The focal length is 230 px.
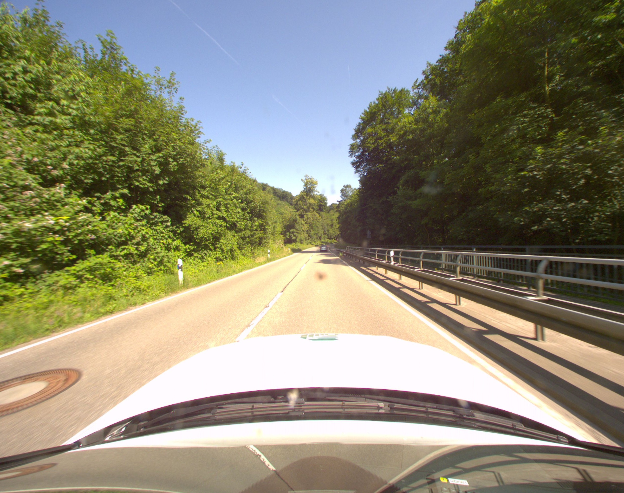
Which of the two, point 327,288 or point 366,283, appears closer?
point 327,288

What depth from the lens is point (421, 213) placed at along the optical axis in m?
23.4

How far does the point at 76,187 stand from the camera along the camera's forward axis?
25.2 ft

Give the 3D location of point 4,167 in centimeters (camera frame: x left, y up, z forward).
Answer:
(784, 191, 587)

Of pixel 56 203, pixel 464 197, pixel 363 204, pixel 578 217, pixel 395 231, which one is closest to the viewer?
pixel 56 203

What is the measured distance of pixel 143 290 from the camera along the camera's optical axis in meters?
7.45

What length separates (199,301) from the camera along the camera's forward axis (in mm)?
6824

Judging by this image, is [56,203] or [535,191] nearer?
[56,203]

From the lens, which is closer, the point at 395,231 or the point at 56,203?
the point at 56,203

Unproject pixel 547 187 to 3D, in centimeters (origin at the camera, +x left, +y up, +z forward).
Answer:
(-971, 238, 982)

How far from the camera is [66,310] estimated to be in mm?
5015

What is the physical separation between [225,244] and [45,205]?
31.9 feet

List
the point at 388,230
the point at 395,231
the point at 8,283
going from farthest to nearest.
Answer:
the point at 388,230 → the point at 395,231 → the point at 8,283

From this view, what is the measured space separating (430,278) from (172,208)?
12066 millimetres

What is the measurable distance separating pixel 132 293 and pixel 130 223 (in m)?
2.98

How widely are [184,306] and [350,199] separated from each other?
2694 inches

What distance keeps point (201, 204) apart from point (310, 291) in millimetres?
9008

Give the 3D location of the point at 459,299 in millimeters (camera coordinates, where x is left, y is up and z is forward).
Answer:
(-3299, -1226, 5386)

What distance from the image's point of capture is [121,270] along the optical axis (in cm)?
717

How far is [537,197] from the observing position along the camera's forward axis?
9657 millimetres

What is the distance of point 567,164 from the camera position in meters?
8.51

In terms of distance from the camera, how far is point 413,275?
698 cm

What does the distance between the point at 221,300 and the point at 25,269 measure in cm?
420
